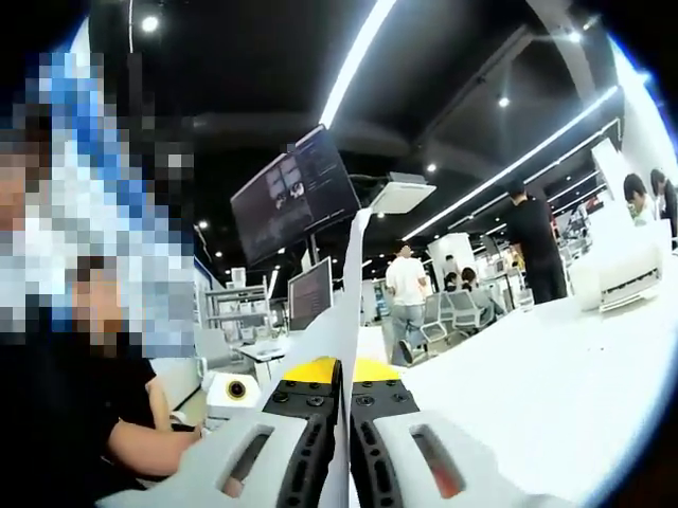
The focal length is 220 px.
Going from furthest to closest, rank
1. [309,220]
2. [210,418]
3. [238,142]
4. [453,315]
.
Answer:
1. [453,315]
2. [238,142]
3. [309,220]
4. [210,418]

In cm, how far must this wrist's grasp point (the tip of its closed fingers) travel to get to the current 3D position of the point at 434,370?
49.5

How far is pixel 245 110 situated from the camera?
6.006ft

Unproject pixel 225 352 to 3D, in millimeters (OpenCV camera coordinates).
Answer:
(-1465, 1224, 2404)

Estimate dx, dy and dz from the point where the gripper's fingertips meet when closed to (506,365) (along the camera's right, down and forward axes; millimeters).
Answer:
(349, 178, 209)

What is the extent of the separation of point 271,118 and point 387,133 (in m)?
1.437

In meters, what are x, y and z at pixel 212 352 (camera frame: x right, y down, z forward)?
(-1.567, 1.178, 2.250)

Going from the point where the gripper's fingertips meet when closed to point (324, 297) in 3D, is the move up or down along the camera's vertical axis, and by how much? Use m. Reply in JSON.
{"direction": "down", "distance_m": 0.070}

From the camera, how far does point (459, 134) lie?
2507mm

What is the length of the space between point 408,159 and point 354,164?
0.825 metres

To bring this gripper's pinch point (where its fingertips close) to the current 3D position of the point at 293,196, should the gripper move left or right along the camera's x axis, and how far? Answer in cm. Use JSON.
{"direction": "left", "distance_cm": 17.7}

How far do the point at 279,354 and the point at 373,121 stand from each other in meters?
2.629

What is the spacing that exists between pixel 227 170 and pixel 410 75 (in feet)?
8.359

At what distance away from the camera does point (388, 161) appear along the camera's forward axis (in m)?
2.992

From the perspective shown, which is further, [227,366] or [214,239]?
[214,239]

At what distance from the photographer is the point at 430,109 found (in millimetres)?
2126

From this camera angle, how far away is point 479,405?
9.68 inches

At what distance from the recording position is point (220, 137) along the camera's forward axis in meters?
2.047

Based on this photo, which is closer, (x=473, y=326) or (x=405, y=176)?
(x=473, y=326)

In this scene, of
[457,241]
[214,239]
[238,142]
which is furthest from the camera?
[457,241]

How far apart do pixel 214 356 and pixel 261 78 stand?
3112mm

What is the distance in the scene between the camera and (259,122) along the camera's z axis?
2027 millimetres

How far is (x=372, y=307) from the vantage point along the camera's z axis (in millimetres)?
5311

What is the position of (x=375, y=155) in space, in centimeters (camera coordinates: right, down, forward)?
(50.0, -142.7, 284.8)

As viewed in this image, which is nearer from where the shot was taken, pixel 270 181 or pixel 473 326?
pixel 270 181

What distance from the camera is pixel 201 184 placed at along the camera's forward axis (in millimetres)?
2654

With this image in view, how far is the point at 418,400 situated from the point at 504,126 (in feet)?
12.341
